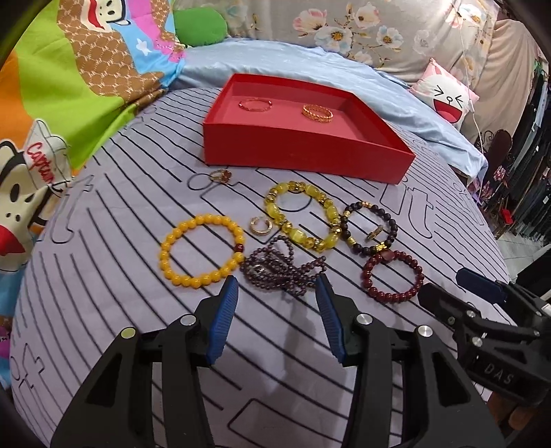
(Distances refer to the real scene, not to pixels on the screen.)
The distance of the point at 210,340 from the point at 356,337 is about 6 centimetres.
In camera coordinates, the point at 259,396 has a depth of 10 centimetres.
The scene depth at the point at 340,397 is 10 centimetres.
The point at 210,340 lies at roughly 7 centimetres from the camera.
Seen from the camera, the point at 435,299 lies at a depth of 11 centimetres.
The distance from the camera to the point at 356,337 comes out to 7 centimetres.
